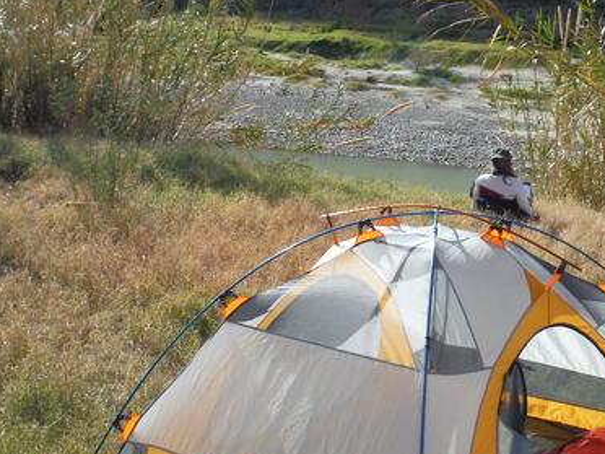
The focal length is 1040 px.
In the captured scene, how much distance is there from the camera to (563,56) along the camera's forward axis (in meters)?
6.52

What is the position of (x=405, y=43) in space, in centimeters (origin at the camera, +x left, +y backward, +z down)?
(-272, -2695, -484)

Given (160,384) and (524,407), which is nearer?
(524,407)

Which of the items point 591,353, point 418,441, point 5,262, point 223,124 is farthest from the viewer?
point 223,124

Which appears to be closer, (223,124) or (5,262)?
(5,262)

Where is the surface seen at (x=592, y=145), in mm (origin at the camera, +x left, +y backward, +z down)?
(-2635, -9232, -736)

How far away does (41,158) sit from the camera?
883 cm

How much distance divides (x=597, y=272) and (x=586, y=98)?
124 inches

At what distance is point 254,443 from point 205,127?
24.2 ft

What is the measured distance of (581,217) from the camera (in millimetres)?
8071

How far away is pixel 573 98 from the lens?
30.5 feet

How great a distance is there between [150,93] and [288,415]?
7.02m

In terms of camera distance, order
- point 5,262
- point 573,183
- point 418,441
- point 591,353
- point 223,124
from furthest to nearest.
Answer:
point 223,124, point 573,183, point 5,262, point 591,353, point 418,441

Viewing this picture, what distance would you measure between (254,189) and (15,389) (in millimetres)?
4414

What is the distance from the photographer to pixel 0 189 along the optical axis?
8.18m

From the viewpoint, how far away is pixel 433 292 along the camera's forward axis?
3.61 metres

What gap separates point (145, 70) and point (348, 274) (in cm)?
677

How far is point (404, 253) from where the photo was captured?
3.88 meters

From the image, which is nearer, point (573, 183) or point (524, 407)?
point (524, 407)

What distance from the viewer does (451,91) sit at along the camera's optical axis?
856 inches

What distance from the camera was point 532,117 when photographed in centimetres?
1946

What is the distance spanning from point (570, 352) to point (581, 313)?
105cm

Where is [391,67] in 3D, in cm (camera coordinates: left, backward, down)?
(-212, -2455, -381)
